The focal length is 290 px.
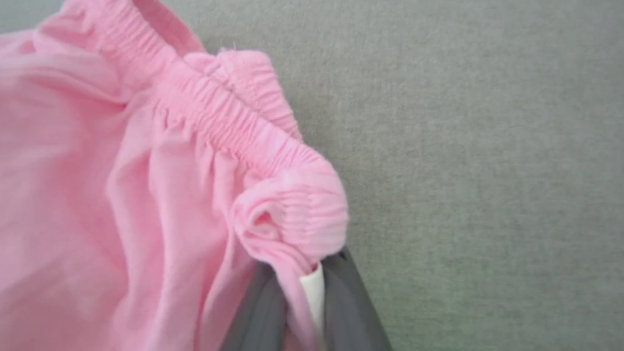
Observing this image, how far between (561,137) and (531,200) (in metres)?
0.04

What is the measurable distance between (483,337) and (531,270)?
3.3cm

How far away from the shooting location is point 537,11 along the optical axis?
18.1 centimetres

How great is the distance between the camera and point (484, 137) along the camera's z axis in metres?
0.14

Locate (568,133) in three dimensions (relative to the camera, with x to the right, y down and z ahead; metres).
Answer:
(0.123, -0.020, 0.136)

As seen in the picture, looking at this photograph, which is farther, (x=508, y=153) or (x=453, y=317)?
(x=508, y=153)

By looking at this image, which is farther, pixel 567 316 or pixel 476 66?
pixel 476 66

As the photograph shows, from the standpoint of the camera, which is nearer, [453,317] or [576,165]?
[453,317]

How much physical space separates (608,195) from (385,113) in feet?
0.34

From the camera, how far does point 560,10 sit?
0.588ft

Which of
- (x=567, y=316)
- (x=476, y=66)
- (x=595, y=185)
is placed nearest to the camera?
(x=567, y=316)

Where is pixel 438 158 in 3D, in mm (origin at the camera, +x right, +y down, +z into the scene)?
(60, -8, 137)

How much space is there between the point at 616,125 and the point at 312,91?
15.2cm

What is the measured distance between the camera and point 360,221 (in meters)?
0.13

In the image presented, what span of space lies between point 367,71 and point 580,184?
0.12 m

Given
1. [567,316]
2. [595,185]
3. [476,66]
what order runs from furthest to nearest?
[476,66]
[595,185]
[567,316]

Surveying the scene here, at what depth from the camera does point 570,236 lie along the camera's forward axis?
0.11 metres

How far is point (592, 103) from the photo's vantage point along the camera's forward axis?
0.14m

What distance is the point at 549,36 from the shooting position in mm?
170

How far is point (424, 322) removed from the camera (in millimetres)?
104

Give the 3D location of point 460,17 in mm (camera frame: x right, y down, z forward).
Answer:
(92, -98, 184)

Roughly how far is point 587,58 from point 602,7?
0.05 metres

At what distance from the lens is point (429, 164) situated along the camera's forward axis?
13.6 centimetres
